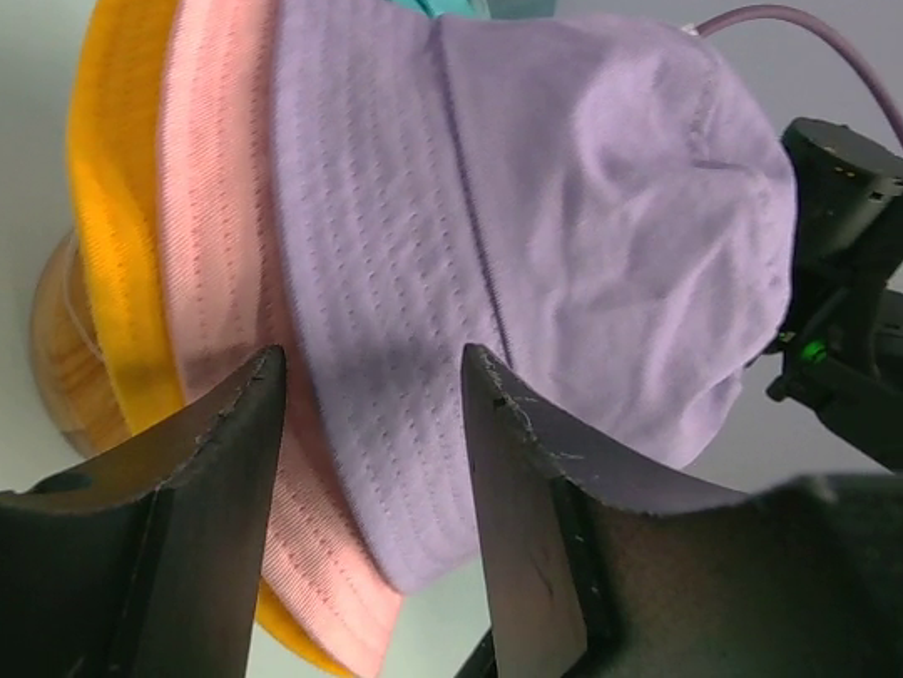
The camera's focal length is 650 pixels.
Q1. After rotating the picture a whole turn, is the pink hat at x=226, y=293 on the right or left of the lilac cloth hat at x=557, y=193?
A1. left

Q2. From the camera's view, which way should the lilac cloth hat at x=557, y=193 be slid if it is meant to get closer to the pink hat at x=226, y=293 sideways: right or left?
A2. left

